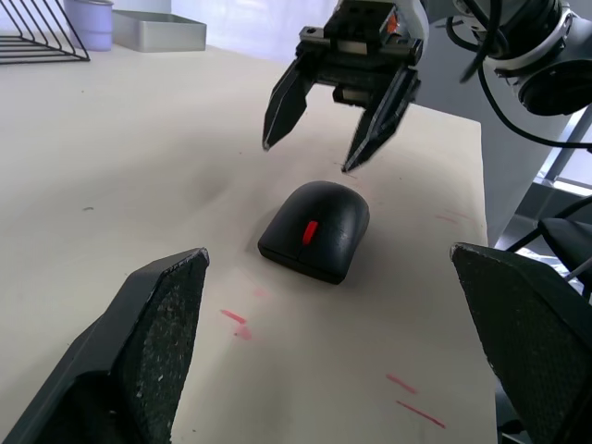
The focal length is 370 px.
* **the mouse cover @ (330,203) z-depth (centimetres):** 25.2
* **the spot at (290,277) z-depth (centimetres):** 21.8
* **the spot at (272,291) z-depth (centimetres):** 20.5
